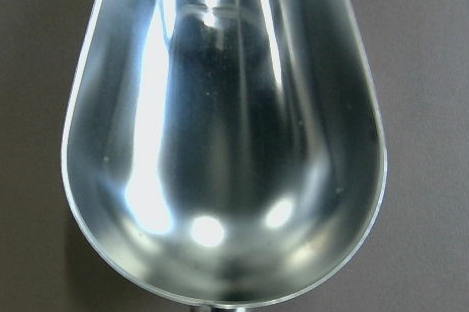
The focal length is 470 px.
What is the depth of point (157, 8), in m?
0.17
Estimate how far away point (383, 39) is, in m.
0.18
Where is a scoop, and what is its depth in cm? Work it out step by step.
Pixel: (224, 166)
Edge pixels: (75, 217), (375, 217)
Size in the image = 375 - 75 = 300 px
Physical size ≈ 10.6 cm
Distance = focal length × physical size / size in the image = 470 × 10.6 / 300 = 16.6 cm
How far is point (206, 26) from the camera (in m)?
0.17
